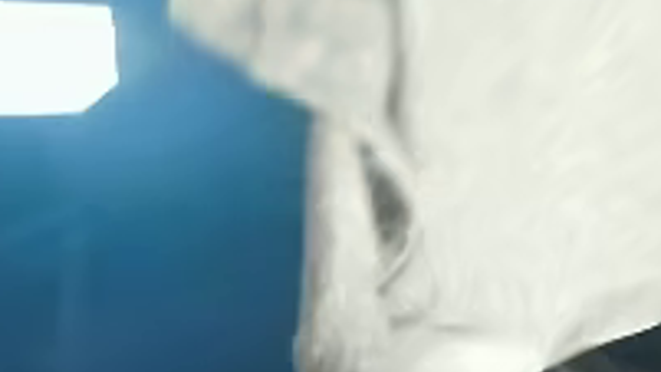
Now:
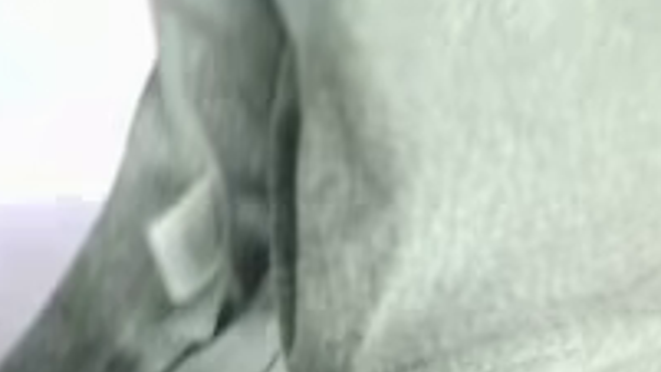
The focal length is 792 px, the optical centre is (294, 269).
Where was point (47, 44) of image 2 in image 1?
out of view
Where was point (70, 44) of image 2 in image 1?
out of view
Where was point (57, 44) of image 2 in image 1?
out of view
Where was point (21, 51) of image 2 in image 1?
out of view
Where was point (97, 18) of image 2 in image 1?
out of view
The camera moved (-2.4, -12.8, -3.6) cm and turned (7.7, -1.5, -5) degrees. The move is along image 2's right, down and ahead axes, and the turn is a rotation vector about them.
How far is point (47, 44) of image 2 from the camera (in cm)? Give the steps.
In image 1: out of view, so can't triangulate
Depth by eye ≈ 20.9 cm
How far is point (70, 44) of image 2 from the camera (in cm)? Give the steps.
In image 1: out of view, so can't triangulate
Depth by eye ≈ 21.1 cm
